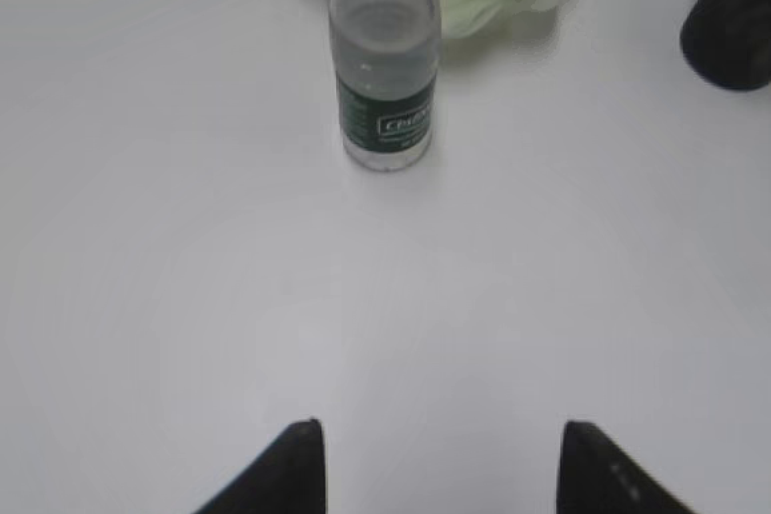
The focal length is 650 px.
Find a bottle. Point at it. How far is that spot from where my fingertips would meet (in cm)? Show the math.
Where the fingertips would meet: pixel (442, 486), depth: about 12.0 cm
Bottle: pixel (387, 36), depth: about 32.9 cm
Forward = object depth - fingertip depth = 32.9 - 12.0 = 20.9 cm
Right of the fingertips: about -2.2 cm
Down from the fingertips: about -16.3 cm
Straight-line distance = sqrt(forward^2 + right^2 + down^2) = sqrt(20.9^2 + (-2.2)^2 + (-16.3)^2) = 26.6 cm
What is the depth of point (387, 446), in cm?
36.9
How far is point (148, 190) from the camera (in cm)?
41.4
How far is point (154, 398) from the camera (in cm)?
36.9
